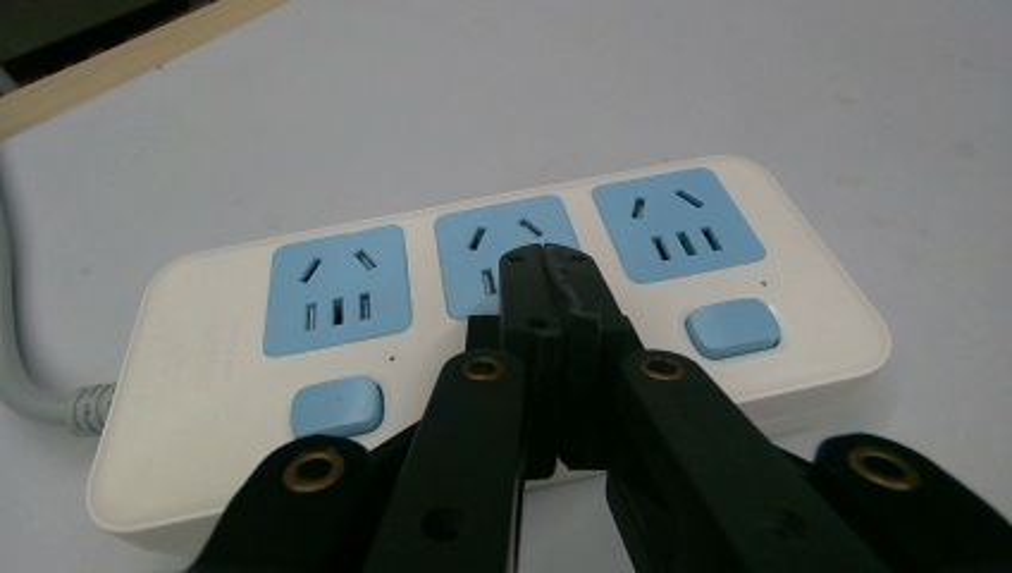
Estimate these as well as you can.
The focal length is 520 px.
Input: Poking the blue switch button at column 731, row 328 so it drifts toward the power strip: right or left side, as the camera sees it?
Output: right
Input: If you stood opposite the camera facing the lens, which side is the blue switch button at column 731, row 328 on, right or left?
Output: left
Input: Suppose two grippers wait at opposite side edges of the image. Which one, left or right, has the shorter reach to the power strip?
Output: left
